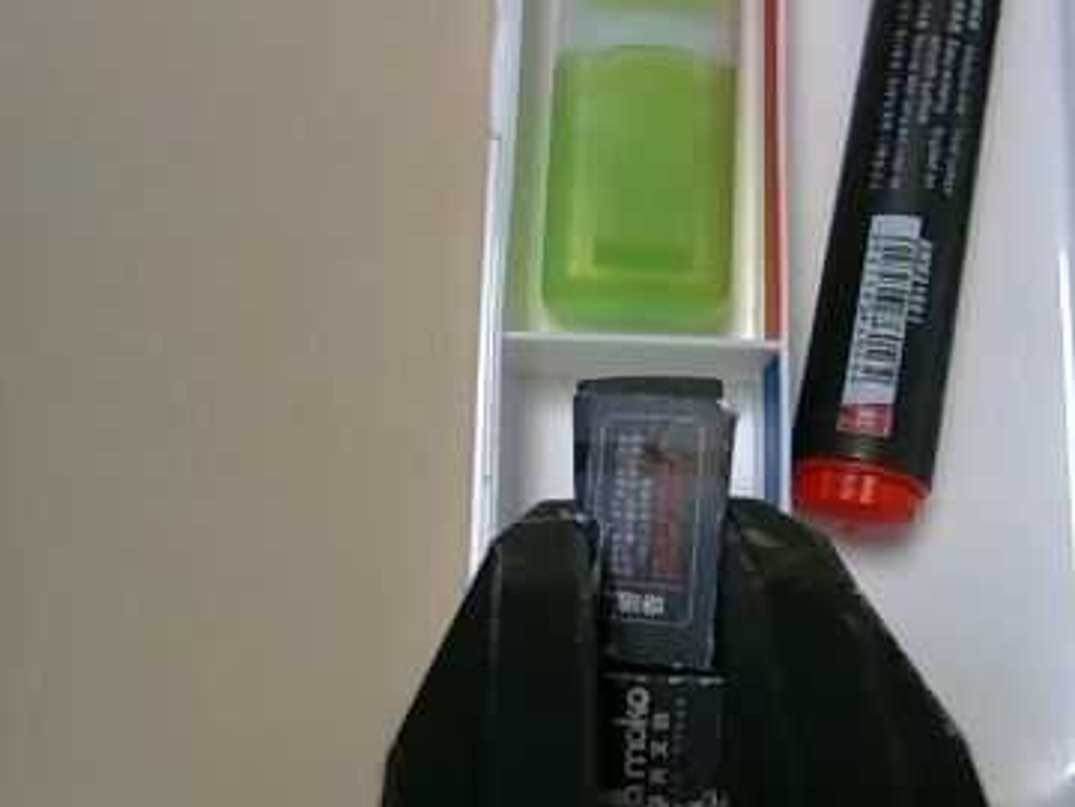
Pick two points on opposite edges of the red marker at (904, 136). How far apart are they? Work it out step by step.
Real span ≈ 1.7 cm
Endpoints: (849, 129), (979, 147)
Apparent span = √((979 − 849)² + (147 − 129)²) = 131 px
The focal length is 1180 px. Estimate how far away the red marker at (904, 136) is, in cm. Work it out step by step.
Depth = focal length × real span / apparent span = 1180 × 1.7 / 131 = 15.3 cm
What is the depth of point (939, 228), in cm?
14.9
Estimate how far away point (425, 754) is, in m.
0.086
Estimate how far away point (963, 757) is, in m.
0.085
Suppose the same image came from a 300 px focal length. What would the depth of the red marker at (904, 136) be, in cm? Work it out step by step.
Depth = focal length × real span / apparent span = 300 × 1.7 / 131 = 3.9 cm
